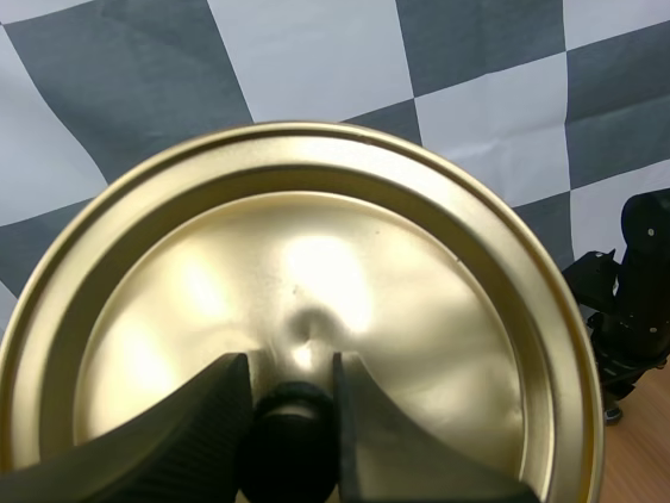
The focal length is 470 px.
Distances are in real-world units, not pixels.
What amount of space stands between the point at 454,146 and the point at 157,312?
1.357 feet

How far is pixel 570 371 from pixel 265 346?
0.094m

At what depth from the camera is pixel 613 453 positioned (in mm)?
522

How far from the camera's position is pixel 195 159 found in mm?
151

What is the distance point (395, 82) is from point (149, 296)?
37.3 cm

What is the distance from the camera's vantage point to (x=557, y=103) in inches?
18.72

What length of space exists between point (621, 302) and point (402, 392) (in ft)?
1.163

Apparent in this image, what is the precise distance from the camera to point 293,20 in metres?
0.418

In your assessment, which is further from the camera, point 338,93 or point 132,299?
point 338,93

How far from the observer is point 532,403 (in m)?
0.144

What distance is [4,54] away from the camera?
1.278 ft

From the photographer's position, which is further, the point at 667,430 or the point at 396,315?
the point at 667,430

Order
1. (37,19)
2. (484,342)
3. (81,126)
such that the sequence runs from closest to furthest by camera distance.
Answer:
(484,342) < (37,19) < (81,126)

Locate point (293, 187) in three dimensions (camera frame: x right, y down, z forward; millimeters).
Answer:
(-14, -21, 155)

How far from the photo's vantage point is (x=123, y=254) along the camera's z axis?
0.492 feet

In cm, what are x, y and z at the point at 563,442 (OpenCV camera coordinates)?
(6.9, 5.8, 13.7)

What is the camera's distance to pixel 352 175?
0.151 m

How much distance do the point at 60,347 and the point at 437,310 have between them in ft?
0.393

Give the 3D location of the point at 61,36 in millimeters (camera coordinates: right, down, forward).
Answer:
(-233, -183, 393)

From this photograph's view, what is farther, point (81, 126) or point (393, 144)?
point (81, 126)

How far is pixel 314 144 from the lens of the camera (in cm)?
15.1

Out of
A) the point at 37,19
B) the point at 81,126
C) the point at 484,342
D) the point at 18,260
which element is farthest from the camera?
the point at 18,260

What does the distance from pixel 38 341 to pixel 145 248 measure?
0.139ft
